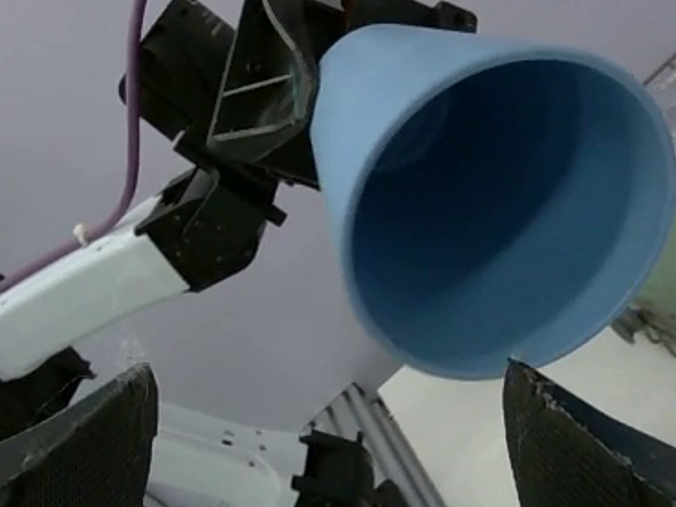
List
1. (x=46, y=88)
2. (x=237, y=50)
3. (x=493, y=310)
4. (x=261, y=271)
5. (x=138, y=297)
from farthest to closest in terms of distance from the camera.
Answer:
(x=261, y=271)
(x=46, y=88)
(x=138, y=297)
(x=237, y=50)
(x=493, y=310)

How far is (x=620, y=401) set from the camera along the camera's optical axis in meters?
0.612

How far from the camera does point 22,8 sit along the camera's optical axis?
73.0 centimetres

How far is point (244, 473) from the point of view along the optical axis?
0.561 m

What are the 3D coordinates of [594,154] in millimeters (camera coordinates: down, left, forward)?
(-27, -70, 195)

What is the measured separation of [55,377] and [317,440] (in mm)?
219

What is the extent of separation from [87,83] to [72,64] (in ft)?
0.075

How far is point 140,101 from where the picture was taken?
1.333ft

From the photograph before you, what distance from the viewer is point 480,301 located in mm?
208

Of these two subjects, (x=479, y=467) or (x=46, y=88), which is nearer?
(x=479, y=467)

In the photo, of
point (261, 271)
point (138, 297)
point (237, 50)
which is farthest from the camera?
point (261, 271)

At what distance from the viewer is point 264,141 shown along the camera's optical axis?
0.902 ft

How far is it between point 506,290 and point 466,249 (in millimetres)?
25

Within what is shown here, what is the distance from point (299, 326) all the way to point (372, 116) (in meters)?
0.750

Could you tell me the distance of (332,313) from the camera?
2.977 ft

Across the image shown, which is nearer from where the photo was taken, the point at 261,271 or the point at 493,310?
the point at 493,310

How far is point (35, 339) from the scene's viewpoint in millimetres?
493

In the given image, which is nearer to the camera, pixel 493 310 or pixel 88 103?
pixel 493 310

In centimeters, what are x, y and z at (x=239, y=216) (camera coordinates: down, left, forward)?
(-2.1, 5.9, 42.7)

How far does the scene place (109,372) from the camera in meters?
0.866

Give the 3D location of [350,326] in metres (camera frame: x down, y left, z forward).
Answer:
(0.095, -0.017, 0.918)

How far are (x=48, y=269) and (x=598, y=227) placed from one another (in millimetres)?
393

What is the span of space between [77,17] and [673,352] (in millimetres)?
658
